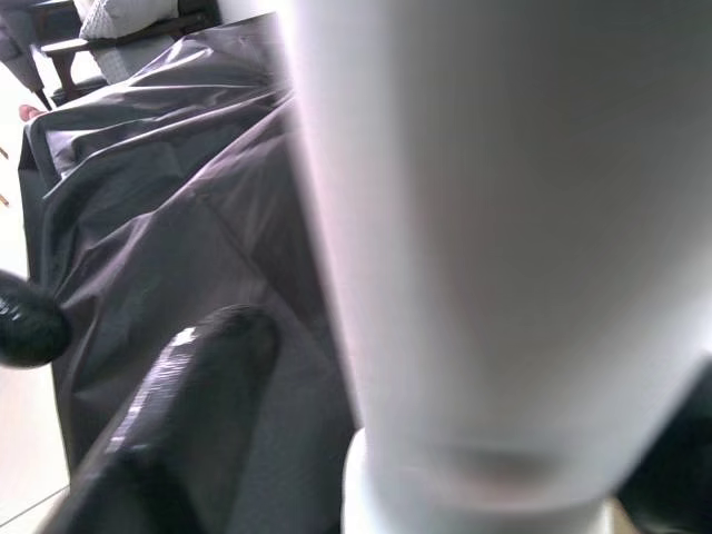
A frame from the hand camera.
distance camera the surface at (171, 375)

6.3cm.

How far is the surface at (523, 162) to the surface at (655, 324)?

2.9cm.

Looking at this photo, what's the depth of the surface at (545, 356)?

6.3cm.

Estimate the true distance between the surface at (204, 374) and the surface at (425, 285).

3.5cm.

